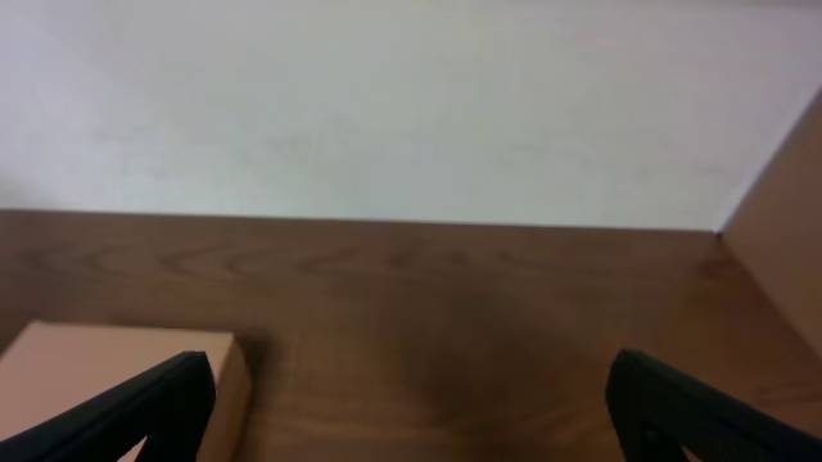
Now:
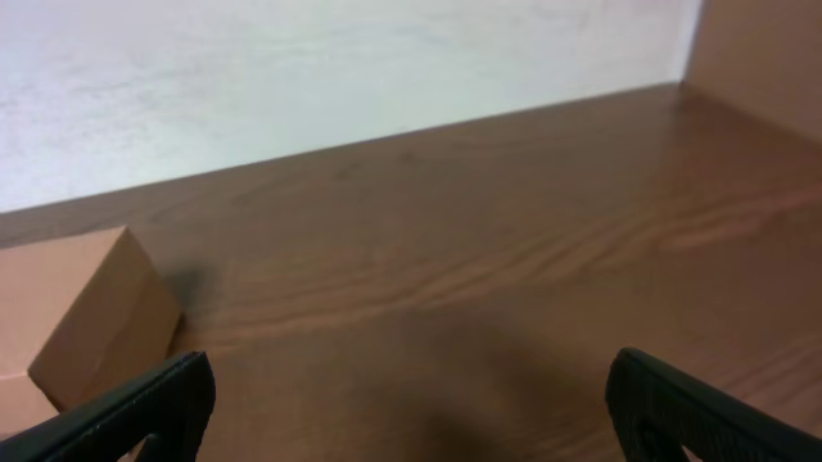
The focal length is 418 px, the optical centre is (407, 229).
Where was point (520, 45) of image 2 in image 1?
[583, 178]
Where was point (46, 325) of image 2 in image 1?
hidden
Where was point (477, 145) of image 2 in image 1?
[520, 261]
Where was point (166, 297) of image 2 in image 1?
[246, 378]
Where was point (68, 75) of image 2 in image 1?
[183, 126]
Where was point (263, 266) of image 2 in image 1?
[322, 353]
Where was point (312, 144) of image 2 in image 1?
[375, 215]
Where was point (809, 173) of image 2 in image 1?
[797, 391]
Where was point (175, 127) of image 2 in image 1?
[260, 180]
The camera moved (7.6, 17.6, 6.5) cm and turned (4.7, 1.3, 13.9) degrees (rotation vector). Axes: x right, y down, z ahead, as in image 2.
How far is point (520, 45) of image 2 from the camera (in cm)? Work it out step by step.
In image 1: (583, 178)
Lens distortion: small
Without the rotation = (583, 178) rotated by (-4.7, -1.3, -13.9) degrees = (557, 174)
Parallax in y = 174 - 45 = 129 px
Pixels from centre = 174 - 229 = -55 px
Depth = (focal length · move down - pixels from centre · move ahead) / parallax = (418 · 17.6 - (-55) · 6.5) / 129 = (7356.8 - (-357.5)) / 129 = 7714.3 / 129 = 59.8 cm
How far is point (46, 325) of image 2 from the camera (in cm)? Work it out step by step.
In image 1: hidden, so can't triangulate
Depth by eye ≈ 24.3 cm
